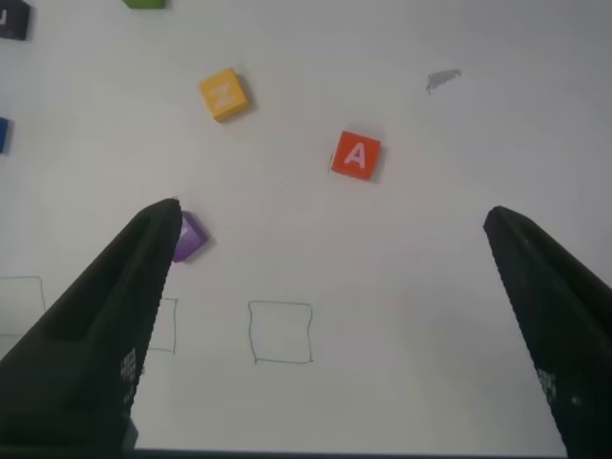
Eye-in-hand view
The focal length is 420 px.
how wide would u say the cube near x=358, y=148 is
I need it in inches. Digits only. 1.2
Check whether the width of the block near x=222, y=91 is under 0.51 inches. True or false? False
